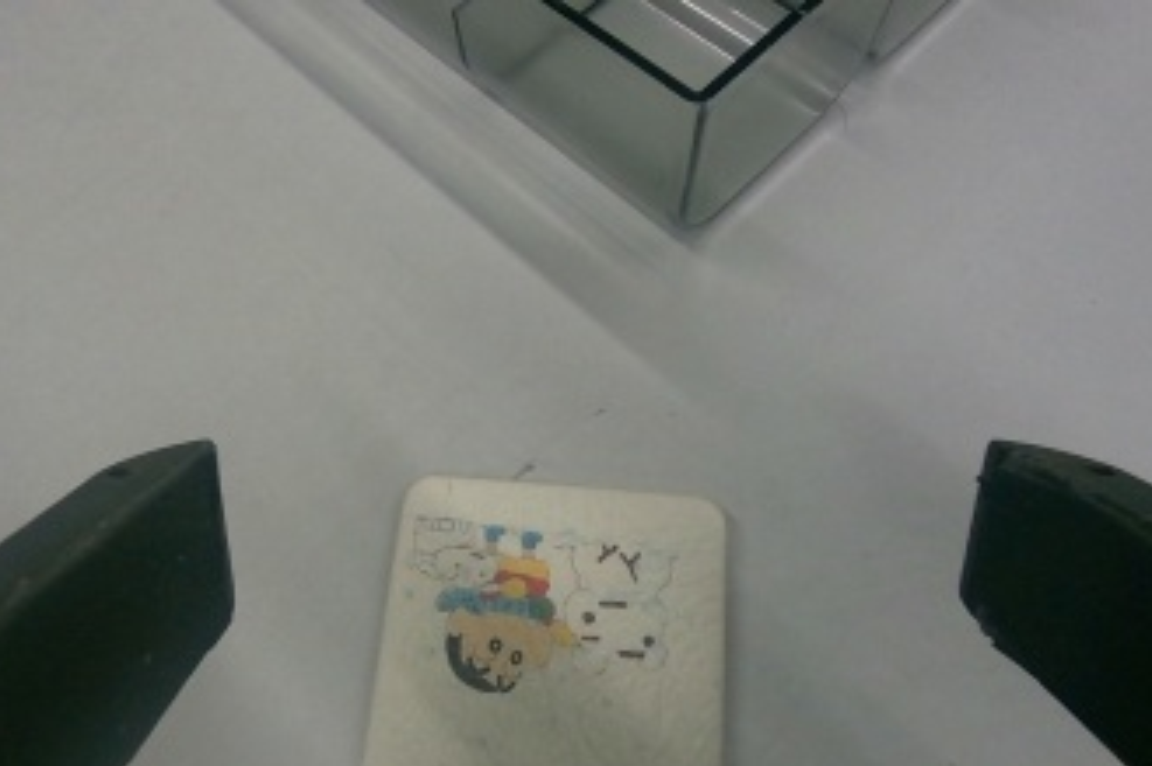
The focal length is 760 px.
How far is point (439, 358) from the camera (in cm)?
15.6
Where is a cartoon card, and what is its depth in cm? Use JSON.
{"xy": [547, 718], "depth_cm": 12.6}
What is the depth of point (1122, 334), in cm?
14.5
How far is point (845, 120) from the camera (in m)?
0.167
